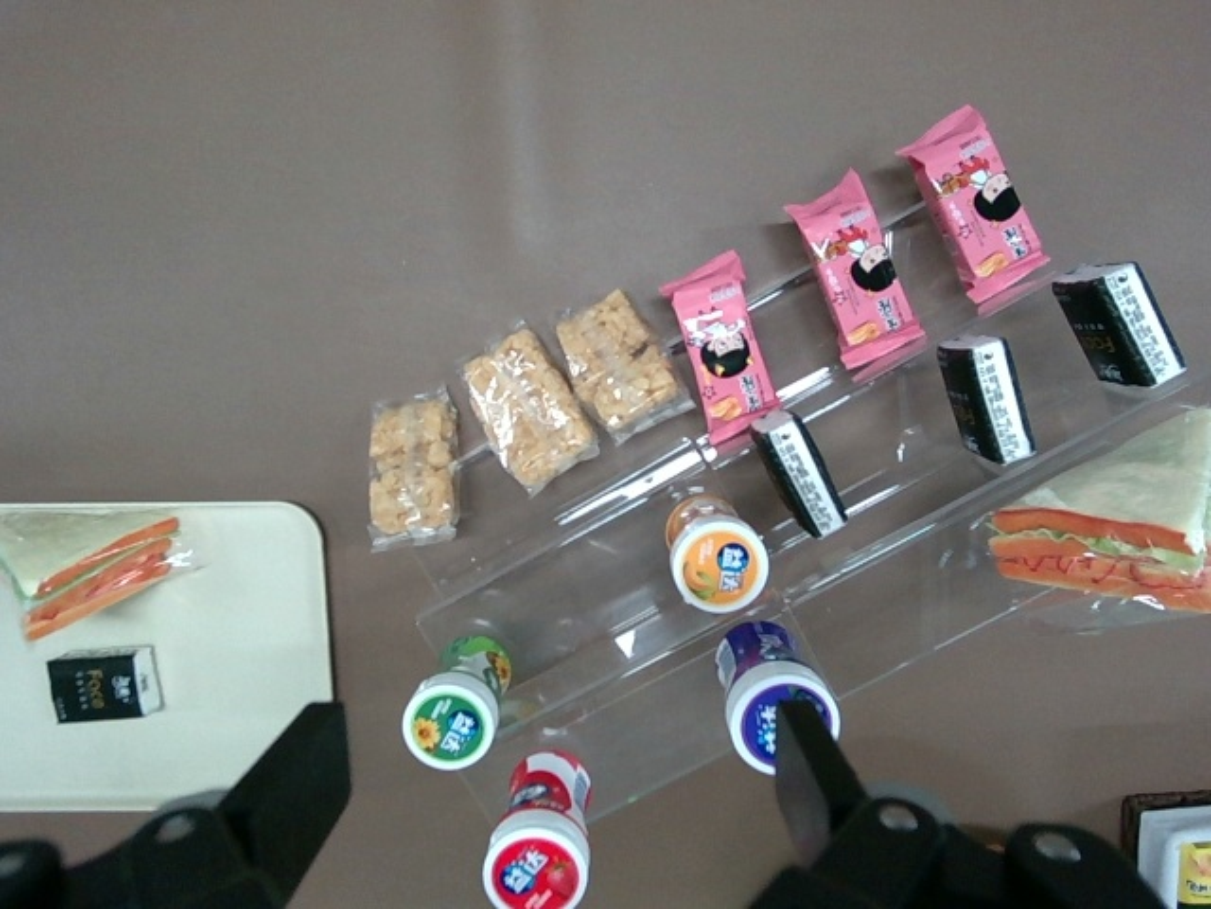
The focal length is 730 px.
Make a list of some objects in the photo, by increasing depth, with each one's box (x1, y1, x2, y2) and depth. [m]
wrapped sandwich: [990, 407, 1211, 612], 0.353 m
orange label white bottle: [666, 494, 770, 614], 0.419 m
pink snack packet: [897, 106, 1050, 305], 0.485 m
pink snack packet: [785, 170, 925, 369], 0.499 m
pink snack packet: [660, 250, 778, 445], 0.506 m
wrapped sandwich: [0, 506, 189, 640], 0.513 m
clear plastic display stand: [416, 206, 1207, 820], 0.602 m
white tray: [0, 502, 333, 811], 0.605 m

